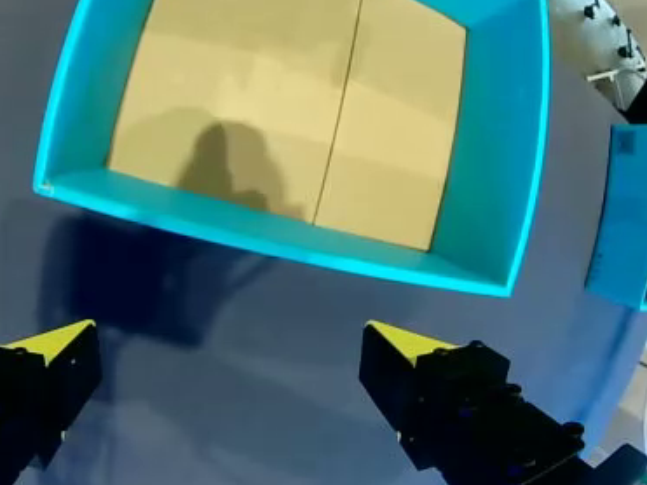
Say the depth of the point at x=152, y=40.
28.5 cm
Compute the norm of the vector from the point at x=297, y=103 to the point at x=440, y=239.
21.7 cm
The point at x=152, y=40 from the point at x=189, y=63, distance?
4.5 cm
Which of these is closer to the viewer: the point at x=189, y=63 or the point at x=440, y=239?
the point at x=189, y=63
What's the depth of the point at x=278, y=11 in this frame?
31.5 cm
